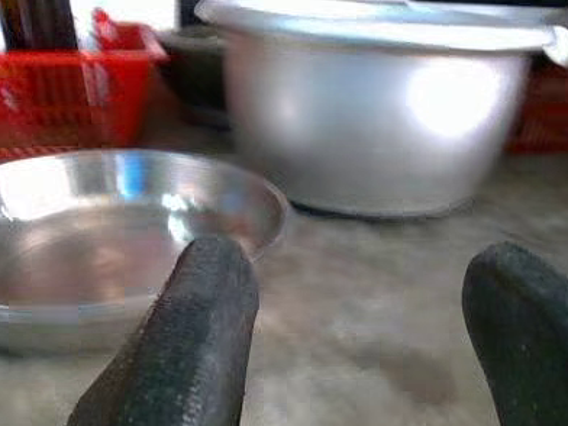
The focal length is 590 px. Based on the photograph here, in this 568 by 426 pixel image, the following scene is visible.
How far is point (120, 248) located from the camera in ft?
1.076

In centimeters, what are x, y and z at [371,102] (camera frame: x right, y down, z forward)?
(5.1, -6.4, 33.6)

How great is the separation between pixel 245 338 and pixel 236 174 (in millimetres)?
275

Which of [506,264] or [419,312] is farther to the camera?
[419,312]

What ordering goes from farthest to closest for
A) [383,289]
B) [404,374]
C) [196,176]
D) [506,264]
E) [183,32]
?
[183,32]
[196,176]
[383,289]
[404,374]
[506,264]

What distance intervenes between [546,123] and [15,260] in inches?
18.09

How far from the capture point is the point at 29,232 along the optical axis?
0.336m

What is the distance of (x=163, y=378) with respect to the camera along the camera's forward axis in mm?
62

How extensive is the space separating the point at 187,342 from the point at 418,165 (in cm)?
31.1

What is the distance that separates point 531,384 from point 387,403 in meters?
0.161

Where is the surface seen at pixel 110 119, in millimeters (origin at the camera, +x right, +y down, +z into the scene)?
(-138, -75, 475)

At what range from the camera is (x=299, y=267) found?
0.324 meters

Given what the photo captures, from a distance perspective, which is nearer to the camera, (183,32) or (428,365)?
(428,365)

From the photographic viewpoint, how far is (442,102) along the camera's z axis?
338mm

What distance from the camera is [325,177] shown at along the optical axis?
1.216ft

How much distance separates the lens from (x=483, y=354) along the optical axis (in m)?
0.095

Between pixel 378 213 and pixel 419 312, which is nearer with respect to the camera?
pixel 419 312

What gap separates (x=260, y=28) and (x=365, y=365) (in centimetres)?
19.5

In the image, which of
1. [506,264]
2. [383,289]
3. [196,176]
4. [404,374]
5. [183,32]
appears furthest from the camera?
[183,32]

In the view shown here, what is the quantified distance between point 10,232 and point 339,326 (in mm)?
190

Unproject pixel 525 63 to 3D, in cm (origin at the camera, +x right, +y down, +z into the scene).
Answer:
(15.0, -9.3, 35.7)

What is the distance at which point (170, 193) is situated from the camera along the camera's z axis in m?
0.369

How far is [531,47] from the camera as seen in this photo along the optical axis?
1.084ft
